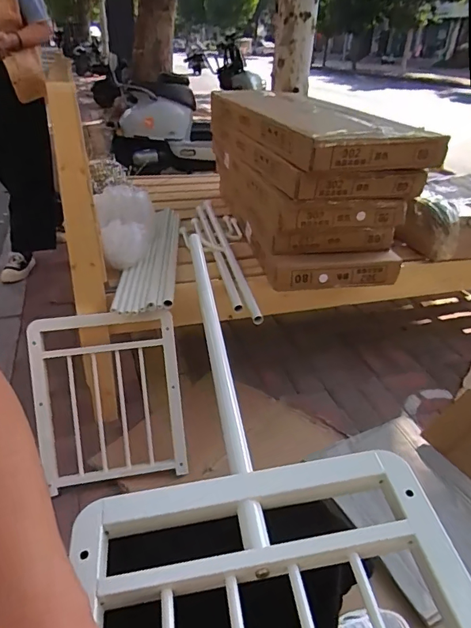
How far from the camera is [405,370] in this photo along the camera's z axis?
1.644 metres

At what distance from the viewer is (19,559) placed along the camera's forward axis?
353 mm

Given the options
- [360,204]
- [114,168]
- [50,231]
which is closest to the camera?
[360,204]

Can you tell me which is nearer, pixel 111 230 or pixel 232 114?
pixel 111 230

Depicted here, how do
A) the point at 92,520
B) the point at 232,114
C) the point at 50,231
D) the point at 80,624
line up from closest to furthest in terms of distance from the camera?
the point at 80,624 → the point at 92,520 → the point at 232,114 → the point at 50,231

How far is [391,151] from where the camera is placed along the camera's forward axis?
1.052m

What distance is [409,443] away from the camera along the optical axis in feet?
3.936

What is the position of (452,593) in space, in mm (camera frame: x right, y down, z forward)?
(185, 238, 377)

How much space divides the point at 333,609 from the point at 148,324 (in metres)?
0.780

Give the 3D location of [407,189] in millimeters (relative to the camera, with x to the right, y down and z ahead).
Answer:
(461, -335, 1186)

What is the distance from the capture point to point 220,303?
1.281m

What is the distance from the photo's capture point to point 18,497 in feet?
1.228

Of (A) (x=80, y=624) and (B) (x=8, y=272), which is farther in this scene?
(B) (x=8, y=272)

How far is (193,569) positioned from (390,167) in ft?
3.313

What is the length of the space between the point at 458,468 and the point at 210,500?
0.937 m

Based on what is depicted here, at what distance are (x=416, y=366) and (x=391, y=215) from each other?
2.259 ft

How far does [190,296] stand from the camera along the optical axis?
48.51 inches

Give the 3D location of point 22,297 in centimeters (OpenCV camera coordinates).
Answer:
(-97.8, -7.8, 203.0)

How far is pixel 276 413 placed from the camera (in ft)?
4.572

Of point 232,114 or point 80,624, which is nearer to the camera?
point 80,624

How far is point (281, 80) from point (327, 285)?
1.528 metres

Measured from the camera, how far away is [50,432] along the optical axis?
45.10 inches

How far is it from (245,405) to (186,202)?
3.088 ft
